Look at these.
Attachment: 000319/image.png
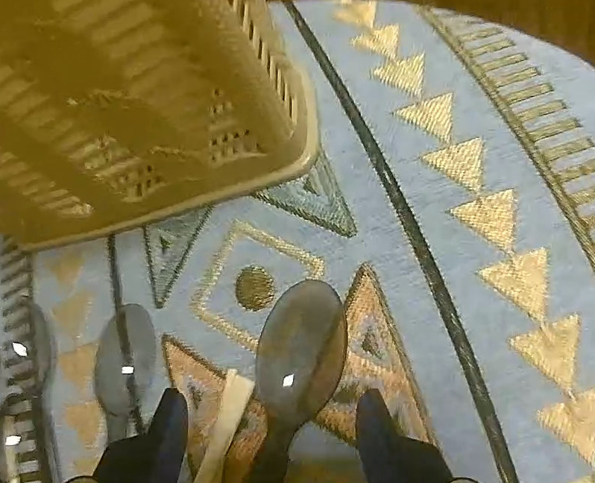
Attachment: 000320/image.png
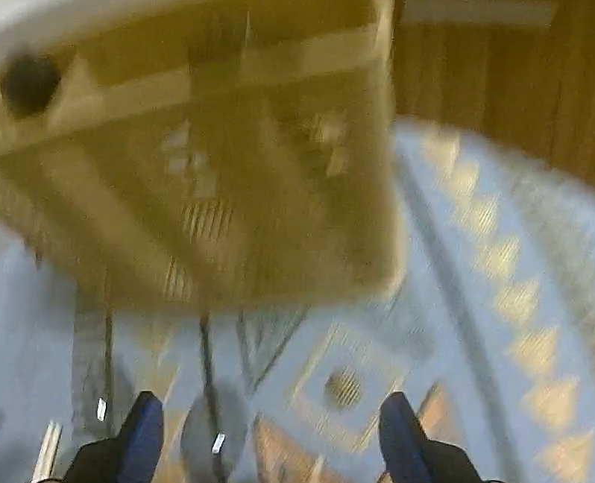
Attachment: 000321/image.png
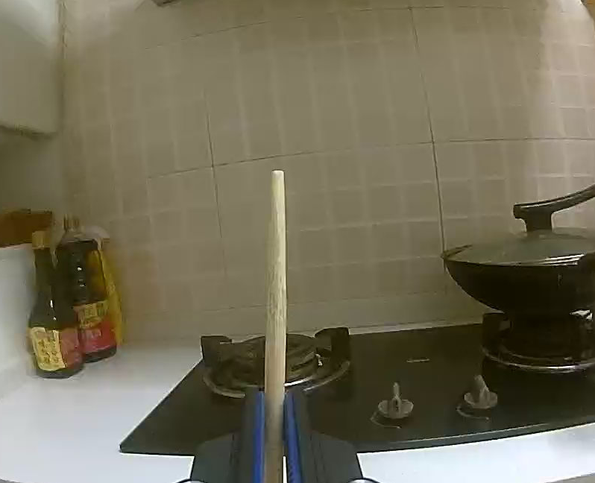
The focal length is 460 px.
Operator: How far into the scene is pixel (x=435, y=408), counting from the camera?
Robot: Roughly 47.7 centimetres.
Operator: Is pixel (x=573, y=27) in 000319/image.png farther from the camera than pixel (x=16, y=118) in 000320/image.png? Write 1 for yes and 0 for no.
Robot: 1
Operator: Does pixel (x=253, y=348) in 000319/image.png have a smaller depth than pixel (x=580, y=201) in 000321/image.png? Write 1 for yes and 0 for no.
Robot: 1
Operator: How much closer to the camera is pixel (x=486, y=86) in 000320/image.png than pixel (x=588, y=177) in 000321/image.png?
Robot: 41.1 centimetres.
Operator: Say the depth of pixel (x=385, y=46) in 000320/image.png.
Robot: Roughly 12.0 centimetres.
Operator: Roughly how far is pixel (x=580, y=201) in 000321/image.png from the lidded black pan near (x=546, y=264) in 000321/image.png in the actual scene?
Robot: Roughly 19.1 centimetres.
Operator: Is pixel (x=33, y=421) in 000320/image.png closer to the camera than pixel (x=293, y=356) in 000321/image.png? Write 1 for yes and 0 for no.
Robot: 1
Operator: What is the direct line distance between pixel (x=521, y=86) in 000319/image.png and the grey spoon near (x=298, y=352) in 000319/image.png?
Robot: Roughly 15.0 centimetres.
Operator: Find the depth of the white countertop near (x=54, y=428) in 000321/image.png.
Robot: Roughly 51.5 centimetres.
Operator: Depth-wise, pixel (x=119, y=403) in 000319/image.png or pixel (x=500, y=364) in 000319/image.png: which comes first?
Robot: Pixel (x=500, y=364) in 000319/image.png.
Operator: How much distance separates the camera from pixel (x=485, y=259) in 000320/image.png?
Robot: Roughly 22.7 centimetres.
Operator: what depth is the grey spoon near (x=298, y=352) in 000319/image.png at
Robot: Roughly 15.1 centimetres.
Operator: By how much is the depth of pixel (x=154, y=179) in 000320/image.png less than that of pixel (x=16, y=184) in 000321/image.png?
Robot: 79.7 centimetres.
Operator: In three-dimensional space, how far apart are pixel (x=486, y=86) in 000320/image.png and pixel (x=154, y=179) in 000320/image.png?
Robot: Roughly 39.0 centimetres.
